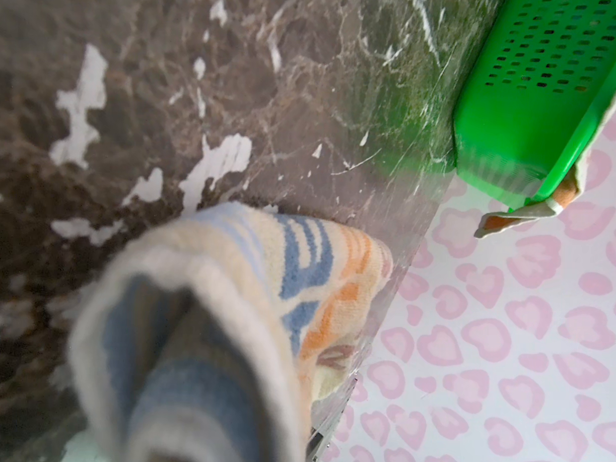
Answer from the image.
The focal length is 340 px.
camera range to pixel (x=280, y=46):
9.9 centimeters.
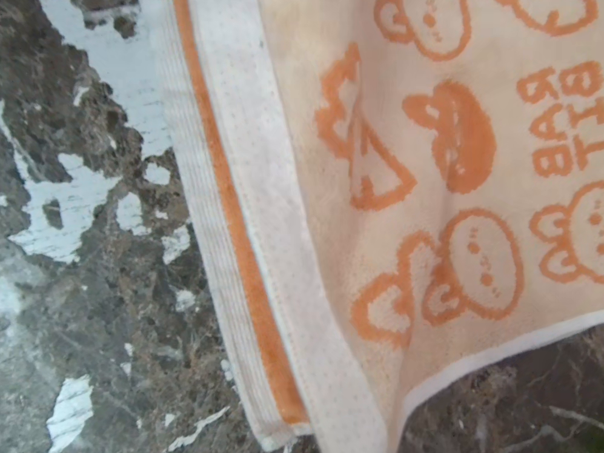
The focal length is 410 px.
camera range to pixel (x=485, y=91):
19.4 centimeters.
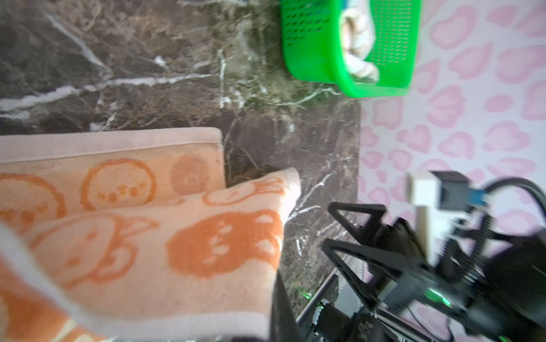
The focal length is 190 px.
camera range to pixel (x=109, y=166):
14.9 centimeters.
